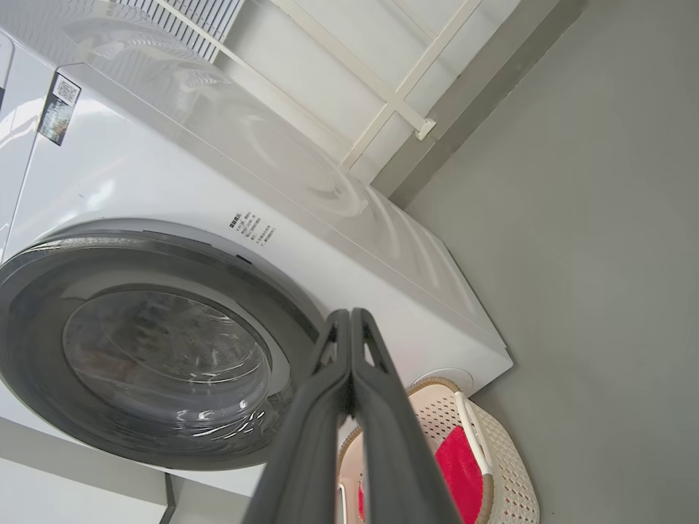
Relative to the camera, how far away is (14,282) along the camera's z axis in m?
0.395

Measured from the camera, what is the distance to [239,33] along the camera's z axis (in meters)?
1.234

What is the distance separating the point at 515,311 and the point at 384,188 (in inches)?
31.88

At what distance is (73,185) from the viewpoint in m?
0.384

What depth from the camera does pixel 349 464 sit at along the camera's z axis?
1.976 ft

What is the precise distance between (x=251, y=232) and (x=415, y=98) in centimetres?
118.6

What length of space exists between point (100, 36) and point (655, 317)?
2.629 ft

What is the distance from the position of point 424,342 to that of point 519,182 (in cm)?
54.4

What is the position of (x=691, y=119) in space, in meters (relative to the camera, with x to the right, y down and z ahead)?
(0.546, -0.228, 0.584)

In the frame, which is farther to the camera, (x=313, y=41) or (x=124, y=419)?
(x=313, y=41)

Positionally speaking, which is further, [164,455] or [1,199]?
[164,455]

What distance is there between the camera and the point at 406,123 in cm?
141.8

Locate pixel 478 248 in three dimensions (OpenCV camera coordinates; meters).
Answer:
(0.303, -0.031, 0.866)

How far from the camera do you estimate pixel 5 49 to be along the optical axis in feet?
1.044

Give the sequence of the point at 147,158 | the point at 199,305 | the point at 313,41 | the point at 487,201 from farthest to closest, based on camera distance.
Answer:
the point at 313,41 → the point at 487,201 → the point at 199,305 → the point at 147,158

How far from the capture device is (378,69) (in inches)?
51.32

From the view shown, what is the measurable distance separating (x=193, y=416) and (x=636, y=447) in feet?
2.184

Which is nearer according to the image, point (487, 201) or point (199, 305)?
point (199, 305)

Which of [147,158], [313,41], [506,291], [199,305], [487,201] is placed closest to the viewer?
[147,158]

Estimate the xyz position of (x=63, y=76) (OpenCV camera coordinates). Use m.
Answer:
(-0.272, -0.176, 0.334)

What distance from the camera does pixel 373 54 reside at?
128.2cm

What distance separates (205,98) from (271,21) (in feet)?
2.844

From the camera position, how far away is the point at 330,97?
1334 mm
